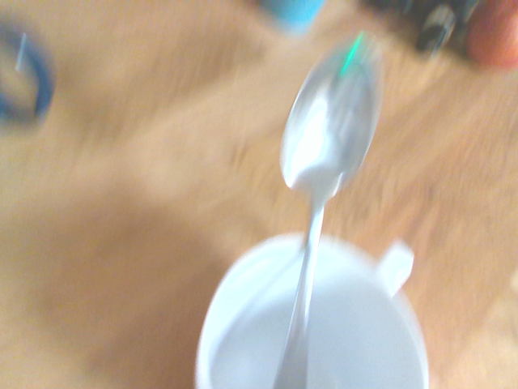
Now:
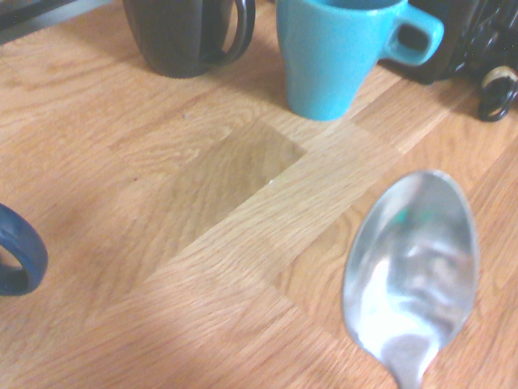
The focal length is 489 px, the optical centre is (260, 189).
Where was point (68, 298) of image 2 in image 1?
[58, 152]
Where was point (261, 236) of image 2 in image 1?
[221, 127]
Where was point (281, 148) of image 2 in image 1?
[246, 56]
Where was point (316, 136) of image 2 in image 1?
[278, 51]
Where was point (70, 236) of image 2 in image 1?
[59, 102]
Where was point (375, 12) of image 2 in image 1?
out of view
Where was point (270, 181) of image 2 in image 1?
[235, 83]
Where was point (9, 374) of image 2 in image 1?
[9, 203]
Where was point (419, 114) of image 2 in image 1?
[367, 46]
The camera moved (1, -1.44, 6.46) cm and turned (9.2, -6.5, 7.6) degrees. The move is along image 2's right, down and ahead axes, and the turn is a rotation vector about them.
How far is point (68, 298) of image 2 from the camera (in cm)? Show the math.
Match in image 1: (58, 152)
Lens distortion: small
With the camera's turn undone = (58, 152) rotated by (-9.2, 6.5, -7.6) degrees = (122, 253)
Parallax in x = 122 − 68 = 54 px
Pixels from centre = 122 − 260 = -138 px
Depth = (focal length × move right − pixels from centre × move ahead) ÷ parallax = (489 × 1 − (-138) × 6.46) ÷ 54 = (489 − (-891.48)) ÷ 54 = 1380.48 ÷ 54 = 25.6 cm
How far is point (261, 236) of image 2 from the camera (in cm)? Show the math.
Match in image 1: (221, 127)
Lens distortion: small
With the camera's turn undone = (221, 127) rotated by (-9.2, 6.5, -7.6) degrees = (274, 208)
Parallax in y = 208 − 236 = -28 px
Pixels from centre = 208 − 189 = 19 px
Depth = (focal length × move down − pixels from centre × move ahead) ÷ parallax = (489 × (-1.44) − 19 × 6.46) ÷ (-28) = (-704.16 − 122.74) ÷ (-28) = -826.9 ÷ (-28) = 29.5 cm
